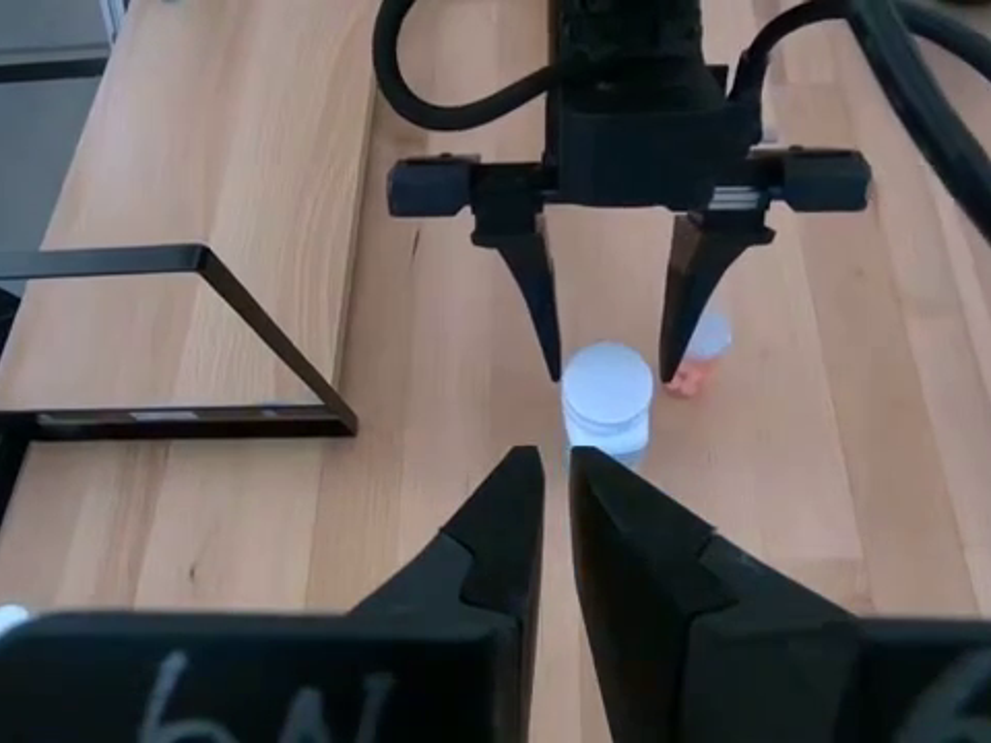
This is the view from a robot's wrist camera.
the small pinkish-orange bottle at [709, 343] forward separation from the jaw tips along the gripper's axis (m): 0.20
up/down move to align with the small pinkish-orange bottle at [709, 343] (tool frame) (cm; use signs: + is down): 5
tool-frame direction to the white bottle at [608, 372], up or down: down
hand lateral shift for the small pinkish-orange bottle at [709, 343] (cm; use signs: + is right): 9
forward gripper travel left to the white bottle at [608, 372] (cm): 18
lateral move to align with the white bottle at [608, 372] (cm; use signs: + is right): 4
